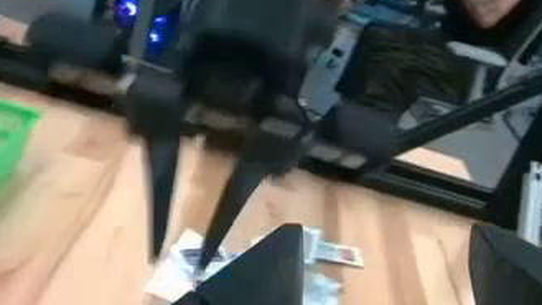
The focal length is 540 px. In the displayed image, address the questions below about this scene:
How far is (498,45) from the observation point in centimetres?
222.4

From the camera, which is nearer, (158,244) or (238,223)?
(158,244)

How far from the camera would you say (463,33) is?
2.28 meters

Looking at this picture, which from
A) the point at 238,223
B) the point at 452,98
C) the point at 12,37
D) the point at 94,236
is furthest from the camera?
the point at 452,98

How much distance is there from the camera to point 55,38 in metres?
0.26

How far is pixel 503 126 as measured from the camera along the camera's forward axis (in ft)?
11.27

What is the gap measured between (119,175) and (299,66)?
0.36 meters

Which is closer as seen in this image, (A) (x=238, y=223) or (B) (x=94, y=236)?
(B) (x=94, y=236)

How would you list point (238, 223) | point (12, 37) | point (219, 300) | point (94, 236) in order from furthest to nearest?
point (12, 37) > point (238, 223) > point (94, 236) > point (219, 300)

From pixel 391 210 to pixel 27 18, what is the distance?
2.81m

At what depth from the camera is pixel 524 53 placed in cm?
218.6

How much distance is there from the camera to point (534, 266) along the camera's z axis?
79 millimetres

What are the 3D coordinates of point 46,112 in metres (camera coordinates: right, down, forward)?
(-0.250, -0.044, 0.640)

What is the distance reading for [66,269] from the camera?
0.45 meters

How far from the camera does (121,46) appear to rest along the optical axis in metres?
0.27

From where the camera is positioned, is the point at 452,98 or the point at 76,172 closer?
the point at 76,172

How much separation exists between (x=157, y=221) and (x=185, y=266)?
23.1 centimetres

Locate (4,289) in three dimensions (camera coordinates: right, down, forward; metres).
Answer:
(-0.192, 0.100, 0.413)

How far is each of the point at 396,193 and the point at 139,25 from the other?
4.860 ft

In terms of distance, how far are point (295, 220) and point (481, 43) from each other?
1.98m

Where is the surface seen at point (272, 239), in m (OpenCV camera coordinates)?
(0.001, 0.016, 0.097)

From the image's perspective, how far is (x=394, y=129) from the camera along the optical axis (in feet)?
0.92

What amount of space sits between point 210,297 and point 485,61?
2.33m
